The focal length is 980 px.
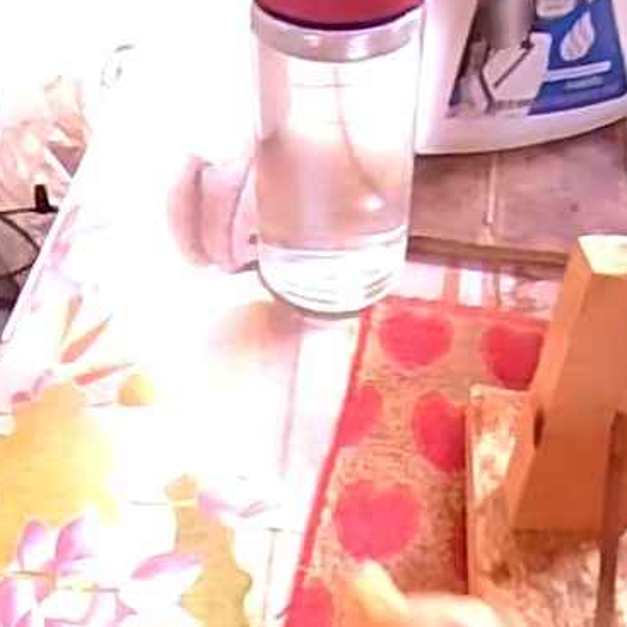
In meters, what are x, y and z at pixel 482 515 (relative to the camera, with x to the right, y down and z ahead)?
(0.062, 0.074, 0.360)

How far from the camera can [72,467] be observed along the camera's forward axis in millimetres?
391

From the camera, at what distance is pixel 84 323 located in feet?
1.457

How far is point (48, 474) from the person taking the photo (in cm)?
38.8

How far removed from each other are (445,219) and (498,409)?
0.411ft

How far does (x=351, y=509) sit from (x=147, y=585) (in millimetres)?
82

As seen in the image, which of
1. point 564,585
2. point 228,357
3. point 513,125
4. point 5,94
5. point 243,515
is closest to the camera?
point 564,585

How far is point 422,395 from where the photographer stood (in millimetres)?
415

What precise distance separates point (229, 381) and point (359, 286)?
0.079 m

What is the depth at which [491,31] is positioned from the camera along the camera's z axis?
462 millimetres

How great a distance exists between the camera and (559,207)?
0.493m

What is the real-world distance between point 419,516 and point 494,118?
0.719 ft

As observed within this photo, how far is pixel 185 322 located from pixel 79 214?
0.095 metres

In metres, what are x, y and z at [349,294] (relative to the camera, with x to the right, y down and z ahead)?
(0.017, -0.009, 0.457)

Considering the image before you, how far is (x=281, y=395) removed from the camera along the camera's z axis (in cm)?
42.3

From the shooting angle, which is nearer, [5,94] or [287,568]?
[287,568]

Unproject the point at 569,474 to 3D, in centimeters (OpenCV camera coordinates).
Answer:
(8.4, 5.3, 32.3)

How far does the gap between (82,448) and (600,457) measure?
0.204 metres

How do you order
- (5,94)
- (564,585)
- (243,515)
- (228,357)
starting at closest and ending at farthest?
(564,585) < (243,515) < (228,357) < (5,94)

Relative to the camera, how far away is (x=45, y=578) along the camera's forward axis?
35.8 centimetres

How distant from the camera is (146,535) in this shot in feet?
1.215

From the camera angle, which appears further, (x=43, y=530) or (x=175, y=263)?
(x=175, y=263)

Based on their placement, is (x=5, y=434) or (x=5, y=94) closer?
(x=5, y=434)
